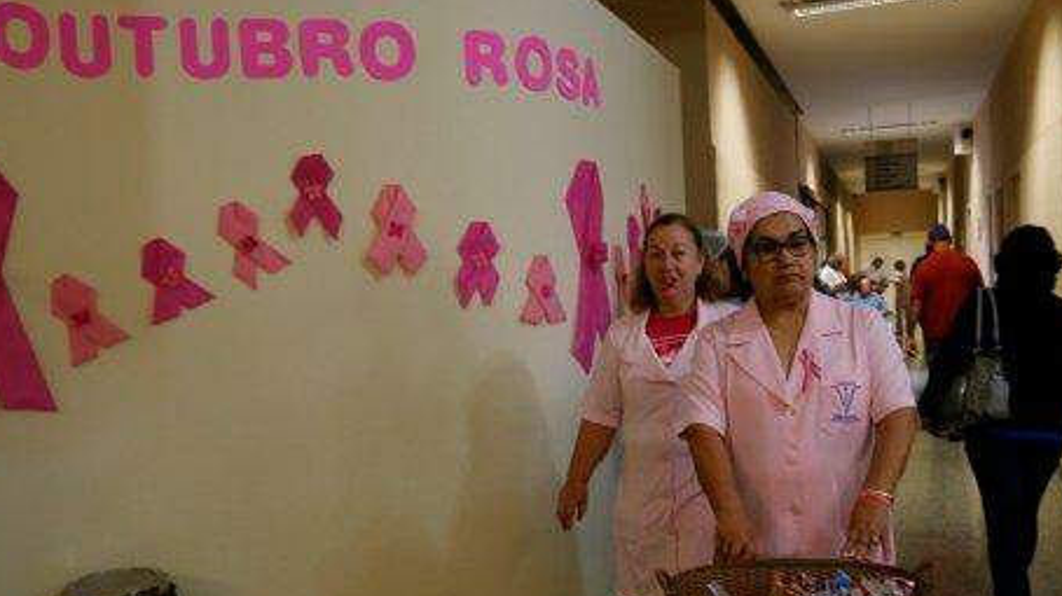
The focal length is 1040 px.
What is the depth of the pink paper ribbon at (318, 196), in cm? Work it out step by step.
Endpoints: (309, 153), (304, 235)
Actual size: about 27.8 cm
Size in pixels = sqrt((309 - 304)^2 + (235 - 153)^2) = 82 px
Depth = focal length * actual size / size in pixels = 1040 * 27.8 / 82 = 352.6 cm
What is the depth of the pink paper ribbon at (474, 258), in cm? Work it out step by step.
Endpoints: (478, 220), (476, 303)
Actual size: about 29.9 cm
Size in pixels = sqrt((478 - 476)^2 + (303 - 220)^2) = 83 px
Depth = focal length * actual size / size in pixels = 1040 * 29.9 / 83 = 374.7 cm
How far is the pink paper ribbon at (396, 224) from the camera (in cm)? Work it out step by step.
Endpoints: (396, 183), (396, 274)
Actual size: about 31.6 cm
Size in pixels = 274 - 183 = 91 px
Depth = focal length * actual size / size in pixels = 1040 * 31.6 / 91 = 361.1 cm
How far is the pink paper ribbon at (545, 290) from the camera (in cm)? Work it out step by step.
Endpoints: (542, 254), (541, 326)
Actual size: about 27.0 cm
Size in pixels = sqrt((542 - 541)^2 + (326 - 254)^2) = 72 px
Depth = focal length * actual size / size in pixels = 1040 * 27.0 / 72 = 390.0 cm
